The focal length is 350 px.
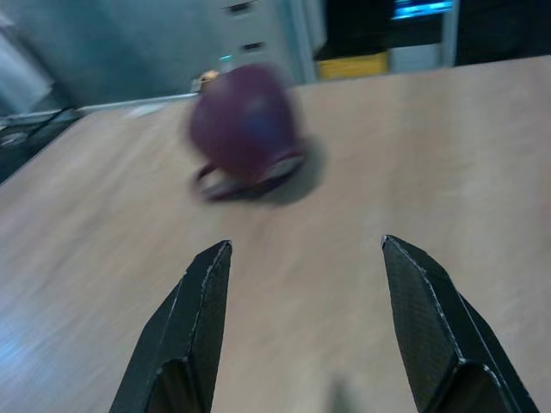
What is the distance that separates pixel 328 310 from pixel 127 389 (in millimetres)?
163

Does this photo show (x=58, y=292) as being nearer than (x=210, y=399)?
No

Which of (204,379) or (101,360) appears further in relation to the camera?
(101,360)

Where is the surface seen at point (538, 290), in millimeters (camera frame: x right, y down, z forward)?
(135, 44, 182)

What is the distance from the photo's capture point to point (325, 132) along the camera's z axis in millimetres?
344

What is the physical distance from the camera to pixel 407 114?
1.067ft

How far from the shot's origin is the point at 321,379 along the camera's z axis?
0.604 ft

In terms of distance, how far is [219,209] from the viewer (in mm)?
315

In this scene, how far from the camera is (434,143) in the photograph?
28.7 cm

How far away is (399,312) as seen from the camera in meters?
0.096

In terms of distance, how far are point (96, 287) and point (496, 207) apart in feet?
1.025

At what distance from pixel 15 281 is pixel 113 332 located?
164 millimetres

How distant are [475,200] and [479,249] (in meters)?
0.041

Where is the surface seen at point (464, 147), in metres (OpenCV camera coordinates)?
(0.144, -0.045, 0.273)

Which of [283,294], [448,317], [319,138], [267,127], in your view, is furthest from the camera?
[319,138]

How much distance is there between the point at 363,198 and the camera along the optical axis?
268mm

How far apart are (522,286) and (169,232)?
26.4cm

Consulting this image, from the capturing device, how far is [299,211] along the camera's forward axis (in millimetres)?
280

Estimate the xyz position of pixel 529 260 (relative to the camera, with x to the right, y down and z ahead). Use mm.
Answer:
(139, 31, 195)

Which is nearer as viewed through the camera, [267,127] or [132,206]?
[267,127]

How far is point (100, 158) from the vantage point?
482 millimetres

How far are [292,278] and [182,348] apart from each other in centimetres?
17.4

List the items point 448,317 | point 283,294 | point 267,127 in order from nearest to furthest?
point 448,317, point 283,294, point 267,127
